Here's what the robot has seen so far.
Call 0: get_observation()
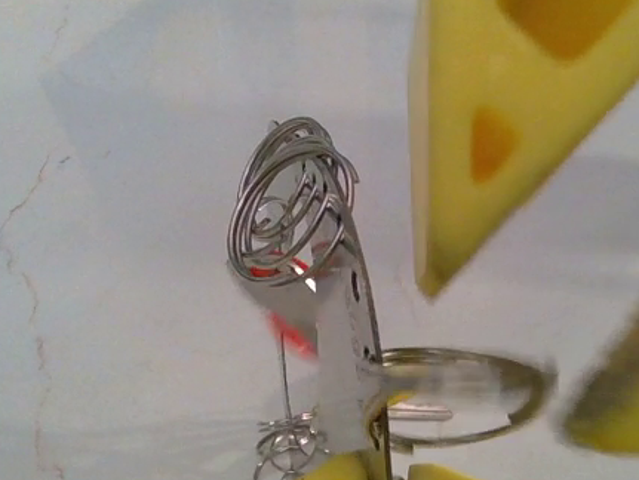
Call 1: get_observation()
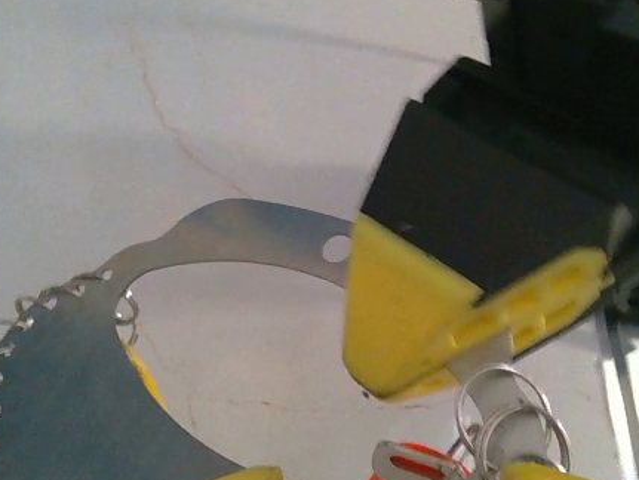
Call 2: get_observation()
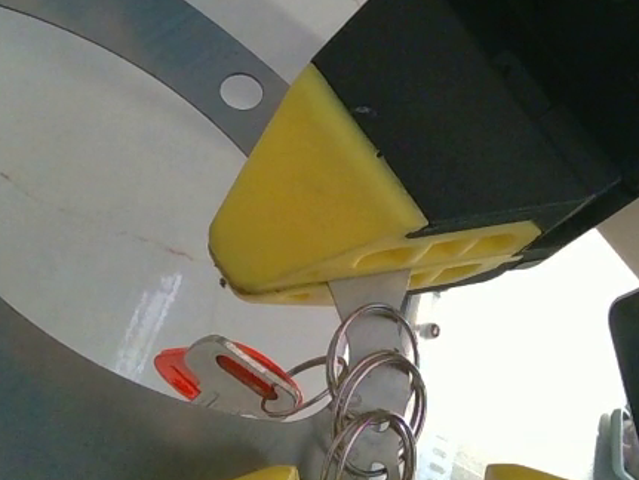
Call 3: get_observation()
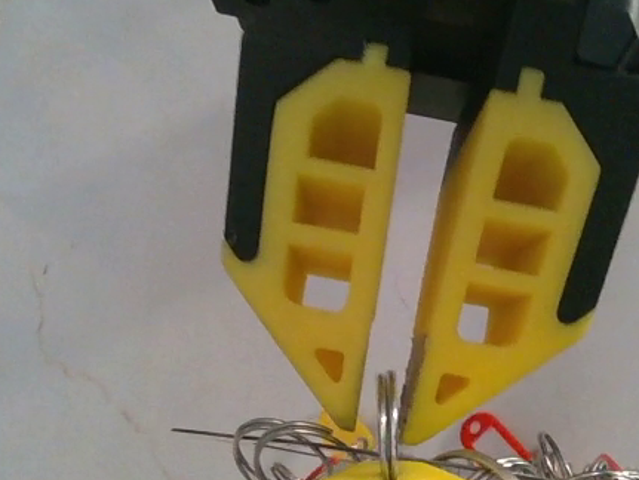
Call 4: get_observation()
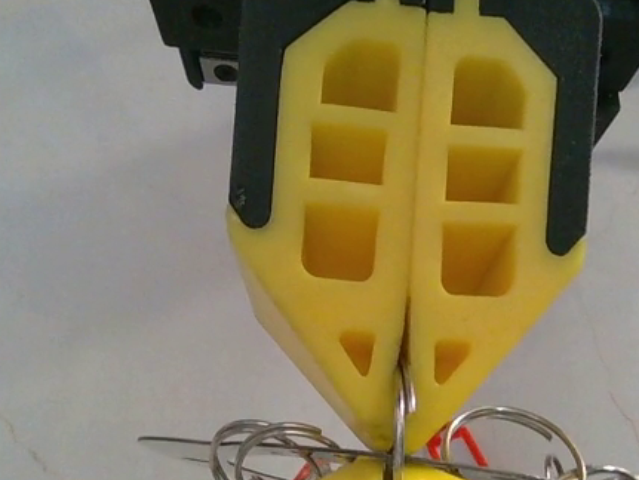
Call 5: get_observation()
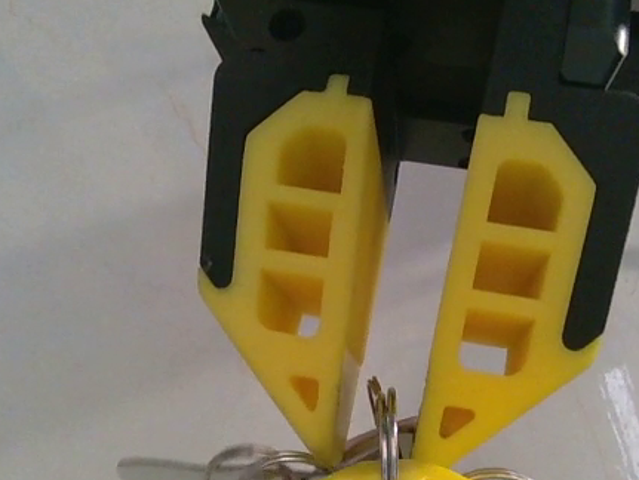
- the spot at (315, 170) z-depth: 4.2 in
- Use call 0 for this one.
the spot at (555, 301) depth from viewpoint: 10.5 in
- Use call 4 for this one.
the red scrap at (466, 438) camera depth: 10.9 in
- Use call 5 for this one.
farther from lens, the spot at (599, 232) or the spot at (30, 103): the spot at (30, 103)
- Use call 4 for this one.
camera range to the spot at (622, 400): 10.6 in
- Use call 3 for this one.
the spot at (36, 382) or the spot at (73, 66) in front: the spot at (36, 382)
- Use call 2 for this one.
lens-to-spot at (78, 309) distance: 9.5 in
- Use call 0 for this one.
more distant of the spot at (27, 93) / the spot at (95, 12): the spot at (95, 12)
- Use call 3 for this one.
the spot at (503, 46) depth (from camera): 3.5 in
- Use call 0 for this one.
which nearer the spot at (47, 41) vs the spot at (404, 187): the spot at (404, 187)
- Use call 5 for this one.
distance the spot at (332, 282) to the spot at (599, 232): 1.7 in
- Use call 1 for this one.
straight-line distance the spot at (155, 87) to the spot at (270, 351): 8.0 in
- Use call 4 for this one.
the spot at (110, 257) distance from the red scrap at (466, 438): 9.8 in
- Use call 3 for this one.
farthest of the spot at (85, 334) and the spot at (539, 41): the spot at (85, 334)
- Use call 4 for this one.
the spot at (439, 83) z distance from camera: 3.3 in
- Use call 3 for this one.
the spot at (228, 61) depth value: 17.4 in
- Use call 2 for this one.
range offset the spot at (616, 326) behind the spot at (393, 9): 0.9 in
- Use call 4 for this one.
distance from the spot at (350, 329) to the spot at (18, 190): 16.6 in
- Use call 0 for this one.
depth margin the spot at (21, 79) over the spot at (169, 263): 4.7 in
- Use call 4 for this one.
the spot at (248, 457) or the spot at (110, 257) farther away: the spot at (110, 257)
